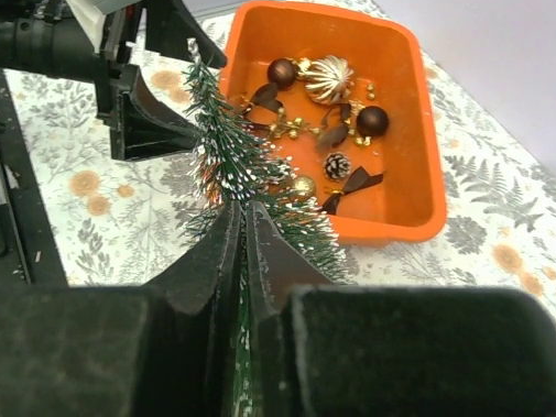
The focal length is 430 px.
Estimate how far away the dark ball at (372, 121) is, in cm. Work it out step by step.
Actual size ≈ 4.6 cm
Endpoints: (357, 121), (389, 121)
Apparent size = 389 − 357 = 32 px
Distance from the camera = focal length × actual size / apparent size = 430 × 4.6 / 32 = 61.8 cm
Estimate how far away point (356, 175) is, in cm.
59.9
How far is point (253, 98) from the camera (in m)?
0.66
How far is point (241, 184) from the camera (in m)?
0.15
